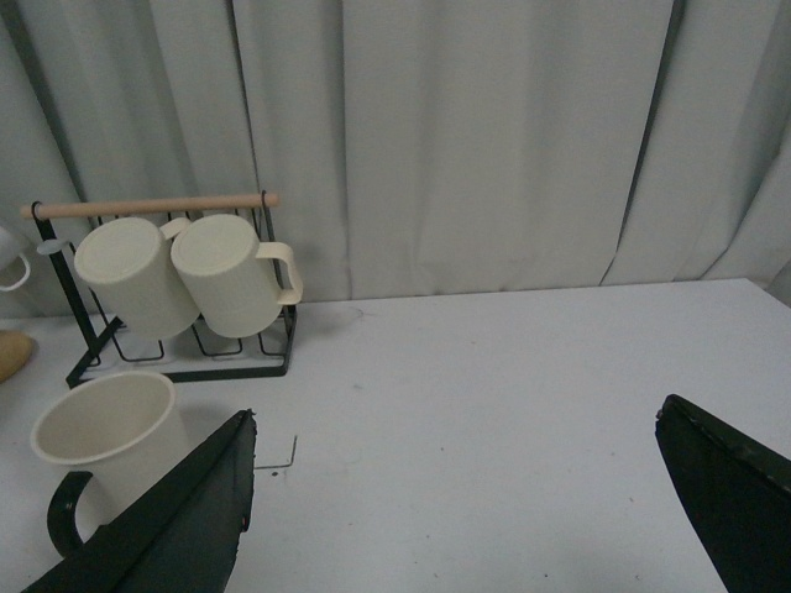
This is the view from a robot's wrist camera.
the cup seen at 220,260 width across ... 9.5 cm
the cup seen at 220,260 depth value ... 42.1 cm
